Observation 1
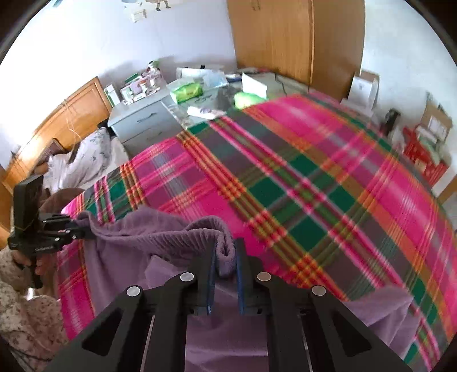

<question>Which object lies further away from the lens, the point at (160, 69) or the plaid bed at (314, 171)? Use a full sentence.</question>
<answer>Comparing the plaid bed at (314, 171) and the point at (160, 69), the more distant object is the point at (160, 69).</answer>
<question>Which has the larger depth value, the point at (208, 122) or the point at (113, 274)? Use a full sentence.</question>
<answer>Measured from the camera, the farther of the point at (208, 122) and the point at (113, 274) is the point at (208, 122).</answer>
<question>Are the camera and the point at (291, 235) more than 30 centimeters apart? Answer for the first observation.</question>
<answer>nope</answer>
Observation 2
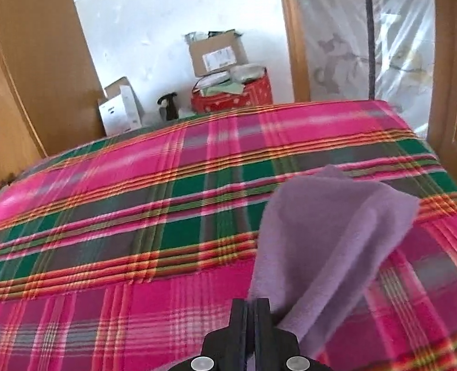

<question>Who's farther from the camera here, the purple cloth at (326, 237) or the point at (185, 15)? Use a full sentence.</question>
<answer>Seen from the camera, of the purple cloth at (326, 237) and the point at (185, 15) the further one is the point at (185, 15).</answer>
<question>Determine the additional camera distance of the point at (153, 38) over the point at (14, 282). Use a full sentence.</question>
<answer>Subtracting the depth of the point at (14, 282) from that of the point at (153, 38) gives 96.5 centimeters.</answer>
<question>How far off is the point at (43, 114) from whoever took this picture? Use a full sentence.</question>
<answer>The photo places the point at (43, 114) at a depth of 97.5 centimeters.</answer>
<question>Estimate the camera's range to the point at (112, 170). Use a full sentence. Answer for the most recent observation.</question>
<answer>The camera is separated from the point at (112, 170) by 40.7 centimeters.</answer>
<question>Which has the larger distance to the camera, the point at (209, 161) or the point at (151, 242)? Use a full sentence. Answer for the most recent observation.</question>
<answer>Of the point at (209, 161) and the point at (151, 242), the one farther from the camera is the point at (209, 161).</answer>
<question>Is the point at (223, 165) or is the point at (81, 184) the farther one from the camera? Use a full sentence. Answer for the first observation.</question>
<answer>Between the point at (223, 165) and the point at (81, 184), the more distant from the lens is the point at (81, 184).</answer>
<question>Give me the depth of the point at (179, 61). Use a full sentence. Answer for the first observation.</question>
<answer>The point at (179, 61) appears at a camera distance of 102.8 centimeters.</answer>
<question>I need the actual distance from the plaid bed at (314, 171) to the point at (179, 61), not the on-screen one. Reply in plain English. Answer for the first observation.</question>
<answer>Straight-line distance, the plaid bed at (314, 171) to the point at (179, 61): 136.8 centimeters.</answer>
